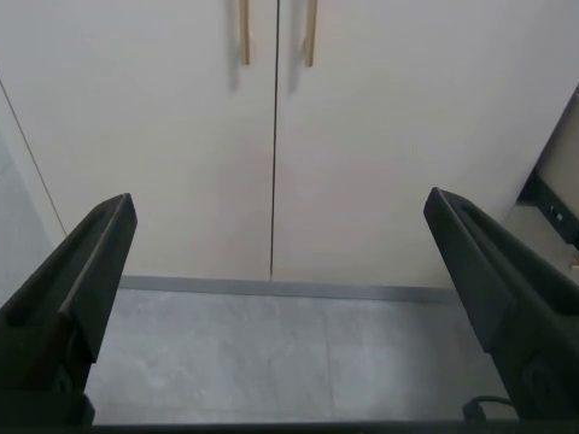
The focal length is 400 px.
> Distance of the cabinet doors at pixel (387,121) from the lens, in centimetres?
around 59.2 centimetres
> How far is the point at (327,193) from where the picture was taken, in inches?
around 26.7 inches
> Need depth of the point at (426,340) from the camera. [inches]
around 34.0 inches
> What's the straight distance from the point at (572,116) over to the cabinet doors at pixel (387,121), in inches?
around 10.2 inches
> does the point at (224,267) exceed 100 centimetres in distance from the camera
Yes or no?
no
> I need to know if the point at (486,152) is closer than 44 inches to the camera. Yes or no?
yes
